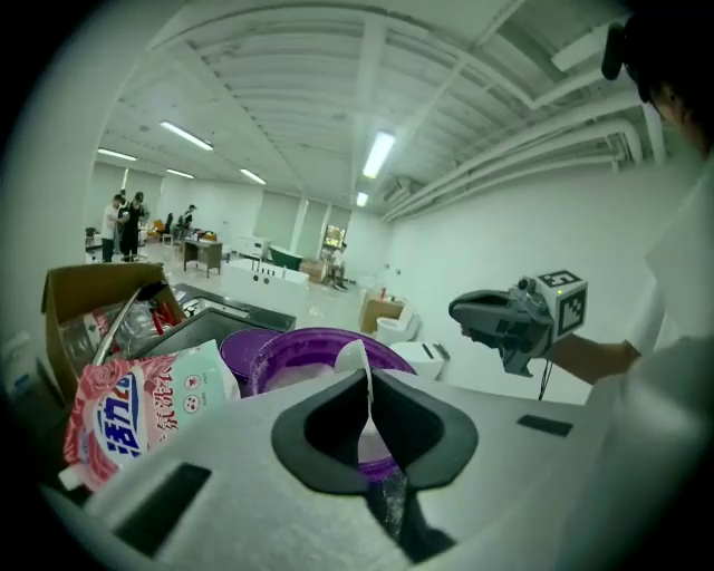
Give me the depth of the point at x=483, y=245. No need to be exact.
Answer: Approximately 5 feet.
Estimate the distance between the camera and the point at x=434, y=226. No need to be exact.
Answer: Approximately 9 feet.
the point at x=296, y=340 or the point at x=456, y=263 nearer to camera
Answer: The point at x=296, y=340.
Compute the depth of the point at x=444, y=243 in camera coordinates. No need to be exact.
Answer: Approximately 8 feet.
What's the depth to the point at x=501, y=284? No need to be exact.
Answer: Approximately 4 feet.
